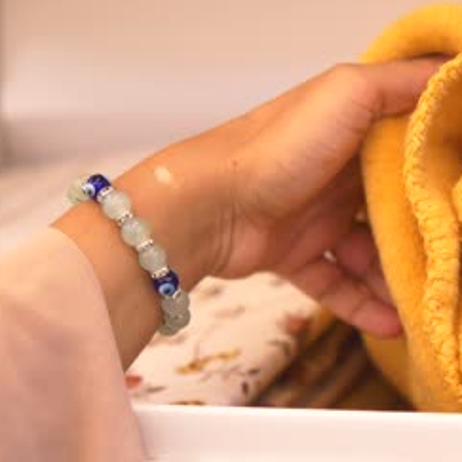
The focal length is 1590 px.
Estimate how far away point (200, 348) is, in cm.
73.5
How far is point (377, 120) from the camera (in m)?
0.677
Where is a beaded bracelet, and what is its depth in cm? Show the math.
Pixel: (139, 244)
Edge pixels: (90, 177), (189, 322)
Size in pixels = √((189 - 90)² + (322 - 177)²) = 176 px
Physical size ≈ 7.0 cm
Distance = focal length · physical size / size in pixels = 1590 · 7.0 / 176 = 63.2 cm
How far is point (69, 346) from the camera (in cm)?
53.5
